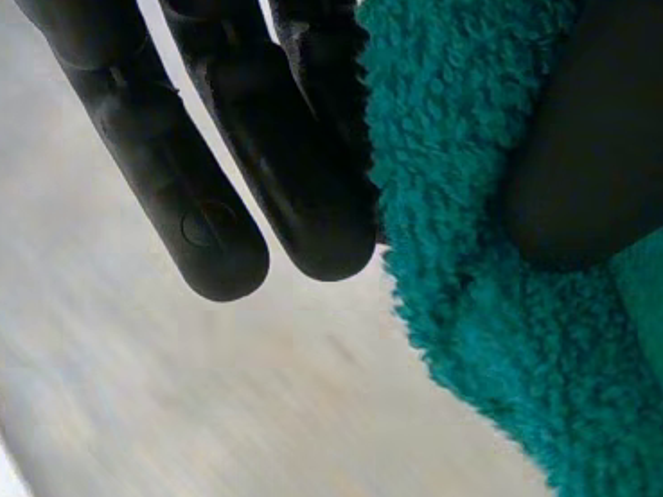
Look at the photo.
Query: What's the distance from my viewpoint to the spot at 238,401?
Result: 628 mm.
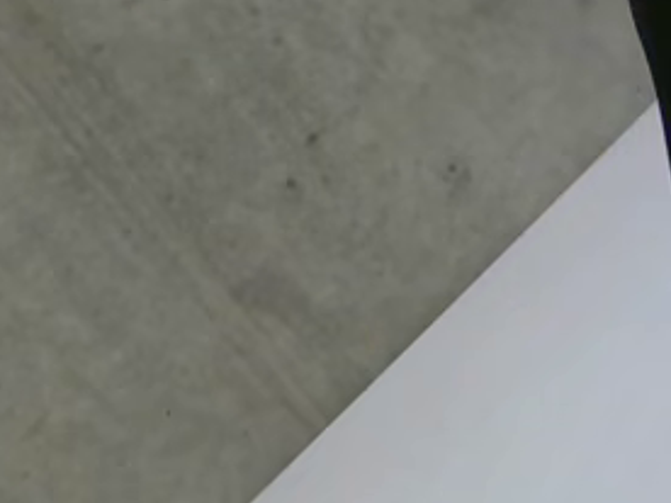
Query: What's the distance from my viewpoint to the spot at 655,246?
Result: 594 mm.
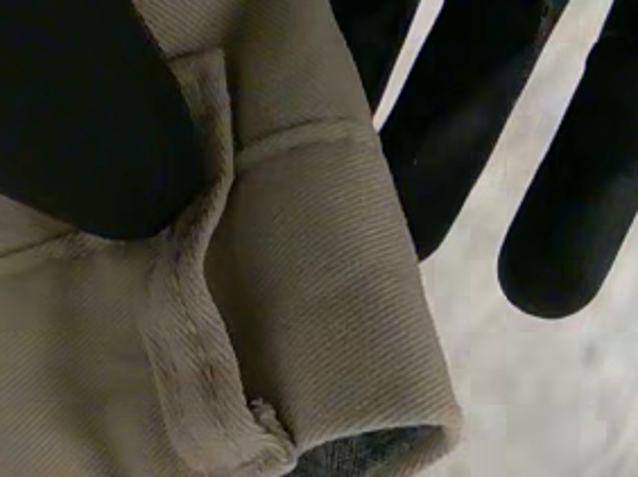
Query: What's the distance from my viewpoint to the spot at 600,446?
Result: 615 mm.
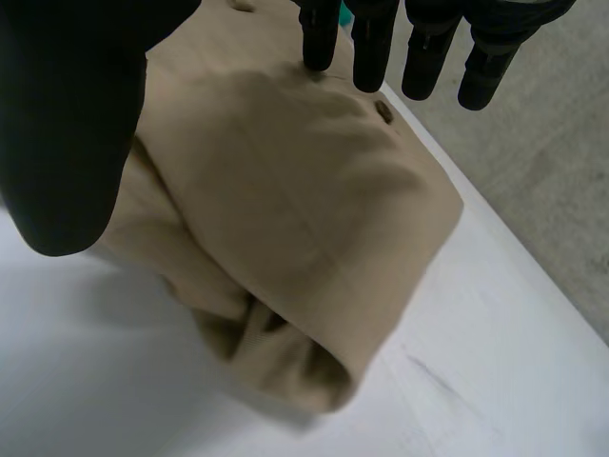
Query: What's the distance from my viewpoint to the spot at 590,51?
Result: 591 mm.
